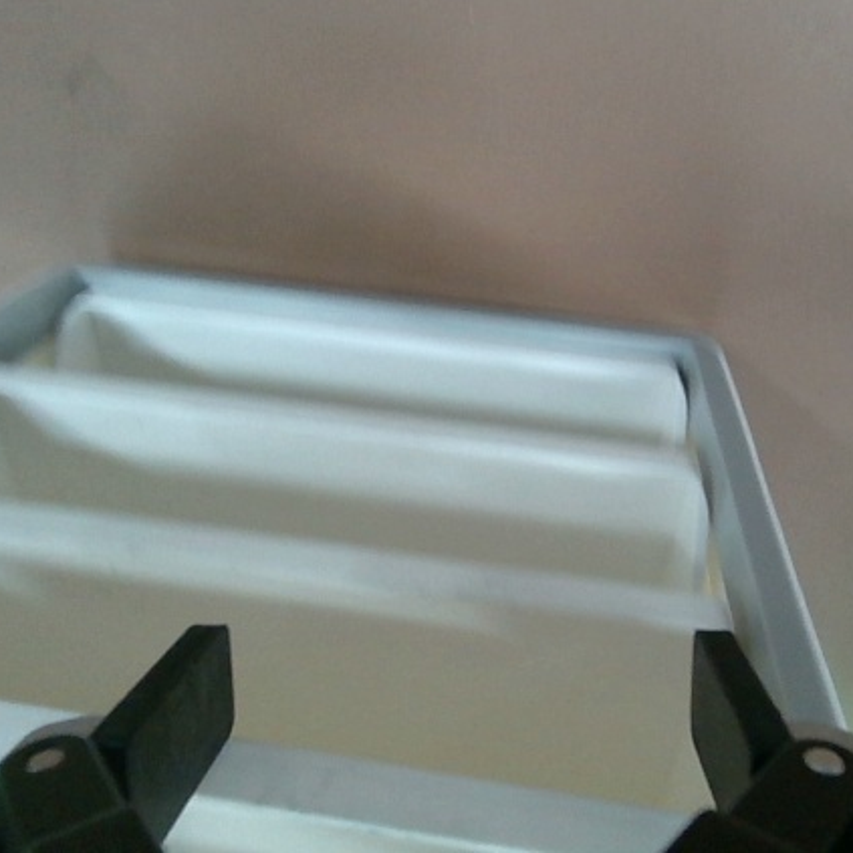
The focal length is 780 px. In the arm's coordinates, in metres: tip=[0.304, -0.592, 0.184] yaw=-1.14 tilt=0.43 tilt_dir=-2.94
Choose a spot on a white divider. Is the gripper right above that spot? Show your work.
White divider: pixel (630, 398)
Going straight down, the gripper lands at: (463, 673)
Gap right in the image: about 0.042 m
Gap up in the image: about -0.029 m (measured in the arm's xy plane; from this camera angle, the point appears above the landing spot)
Image right, in the arm's axes = (cos(yaw), sin(yaw)) = (cos(-1.14), sin(-1.14)) = (0.418, -0.909)
Image up, in the arm's axes = (-sin(yaw), cos(yaw)) = (0.909, 0.418)
Move = gap right * image right + gap up * image up = 0.042 * (0.418, -0.909) + (-0.029) * (0.909, 0.418) = (-0.009, -0.050) m
Target = tip + move = (0.304, -0.592) + (-0.009, -0.050) = (0.295, -0.642) m
Length of the move = sqrt((-0.009)^2 + (-0.050)^2) = 0.051 m
Lined up (within 0.02 m)? 0.051 >= 0.02, so no
